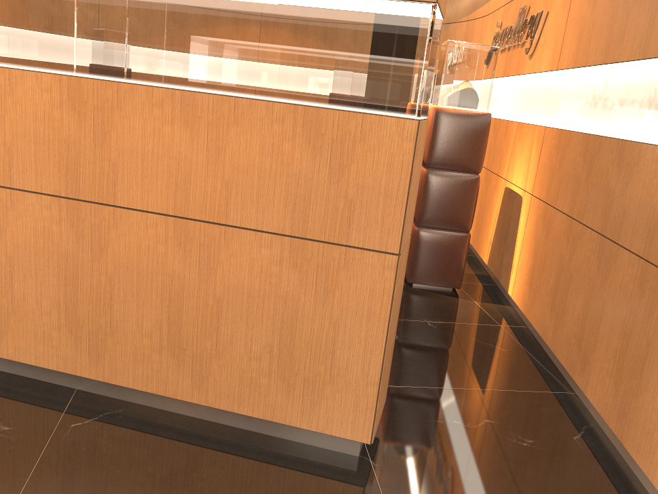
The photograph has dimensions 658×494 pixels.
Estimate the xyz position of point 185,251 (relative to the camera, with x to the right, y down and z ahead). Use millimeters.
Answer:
(-602, 18, 2529)

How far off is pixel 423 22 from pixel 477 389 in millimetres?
2082

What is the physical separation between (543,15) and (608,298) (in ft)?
8.76

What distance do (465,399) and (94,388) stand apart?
6.20 feet

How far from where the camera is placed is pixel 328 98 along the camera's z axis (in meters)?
2.26

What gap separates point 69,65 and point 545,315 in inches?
124

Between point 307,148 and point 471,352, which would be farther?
point 471,352

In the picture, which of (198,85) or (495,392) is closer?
(198,85)

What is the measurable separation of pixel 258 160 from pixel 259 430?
3.97 ft

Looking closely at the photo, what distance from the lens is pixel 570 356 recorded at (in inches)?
137

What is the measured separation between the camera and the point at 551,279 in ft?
12.9

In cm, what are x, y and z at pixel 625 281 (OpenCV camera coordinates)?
(144, 17, 293)

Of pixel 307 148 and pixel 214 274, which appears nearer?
pixel 307 148

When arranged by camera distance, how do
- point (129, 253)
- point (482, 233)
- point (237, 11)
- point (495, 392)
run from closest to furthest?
point (237, 11) < point (129, 253) < point (495, 392) < point (482, 233)

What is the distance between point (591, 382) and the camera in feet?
10.4

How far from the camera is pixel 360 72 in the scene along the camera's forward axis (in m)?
2.21

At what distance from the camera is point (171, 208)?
2501 millimetres

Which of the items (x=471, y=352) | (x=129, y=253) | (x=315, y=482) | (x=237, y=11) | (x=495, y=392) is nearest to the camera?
(x=237, y=11)

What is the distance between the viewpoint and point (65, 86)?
2491 mm

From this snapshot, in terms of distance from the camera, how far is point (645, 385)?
2.63 meters

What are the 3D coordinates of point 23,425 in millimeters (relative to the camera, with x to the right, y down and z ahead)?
(-1290, 754, 2552)

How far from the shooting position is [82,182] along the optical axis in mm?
2570

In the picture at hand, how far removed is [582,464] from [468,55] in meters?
3.10
